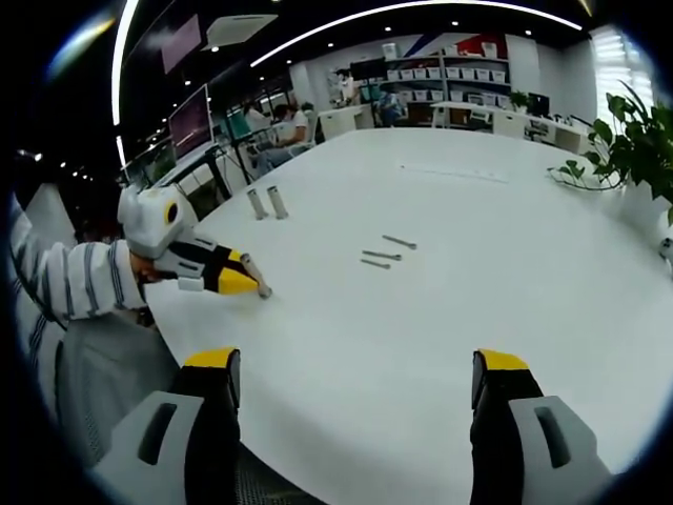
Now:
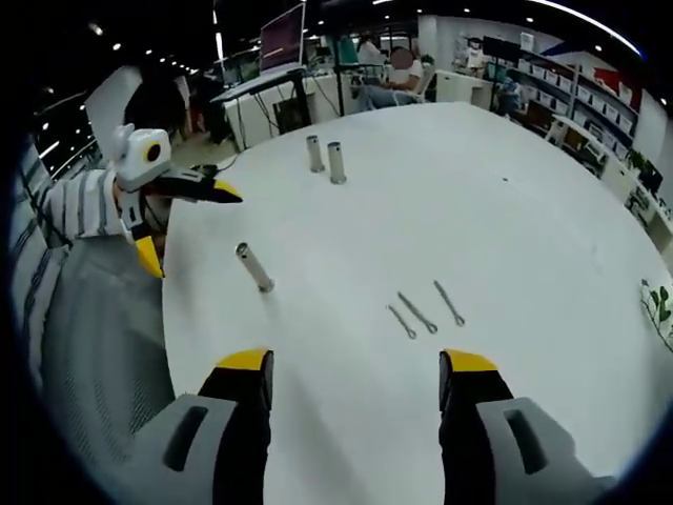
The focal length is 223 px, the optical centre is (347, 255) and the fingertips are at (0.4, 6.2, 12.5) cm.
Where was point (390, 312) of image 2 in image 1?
[363, 263]
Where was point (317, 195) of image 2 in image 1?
[270, 231]
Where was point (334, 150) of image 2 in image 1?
[274, 193]
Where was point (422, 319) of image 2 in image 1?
[386, 256]
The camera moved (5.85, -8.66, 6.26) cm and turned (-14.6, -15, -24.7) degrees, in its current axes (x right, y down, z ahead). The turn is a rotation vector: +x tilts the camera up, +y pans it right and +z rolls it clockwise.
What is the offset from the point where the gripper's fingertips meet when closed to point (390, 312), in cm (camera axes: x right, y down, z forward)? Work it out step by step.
Match in image 1: (363, 263)
Lens distortion: small
With the camera's turn undone = (363, 263) rotated by (14.6, 15, 24.7) degrees = (431, 225)
Parallax in y = 225 - 312 = -87 px
Pixels from centre = 225 - 255 = -30 px
Depth = (focal length * move down - pixels from centre * move ahead) / parallax = (223 * (-8.66) - (-30) * 6.26) / (-87) = (-1931.18 - (-187.8)) / (-87) = -1743.38 / (-87) = 20.0 cm
Right of the camera ≈ 4.0 cm
Down from the camera ≈ 5.4 cm
From the fingertips = (right, down, depth) - fingertips = (4.0, 5.4, 20.0) - (0.4, 6.2, 12.5) = (3.6, -0.8, 7.5) cm
Would closing now pinch that exact spot? no
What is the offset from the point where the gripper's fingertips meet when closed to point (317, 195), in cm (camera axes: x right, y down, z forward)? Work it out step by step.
Match in image 1: (270, 231)
Lens distortion: small
With the camera's turn undone = (270, 231) rotated by (14.6, 15, 24.7) degrees = (356, 155)
Parallax in y = 155 - 195 = -40 px
Pixels from centre = 155 - 255 = -100 px
Depth = (focal length * move down - pixels from centre * move ahead) / parallax = (223 * (-8.66) - (-100) * 6.26) / (-40) = (-1931.18 - (-626)) / (-40) = -1305.18 / (-40) = 32.6 cm
Right of the camera ≈ -4.6 cm
Down from the camera ≈ -9.0 cm
From the fingertips = (right, down, depth) - fingertips = (-4.6, -9.0, 32.6) - (0.4, 6.2, 12.5) = (-5.0, -15.2, 20.1) cm
Would closing now pinch that exact spot? no
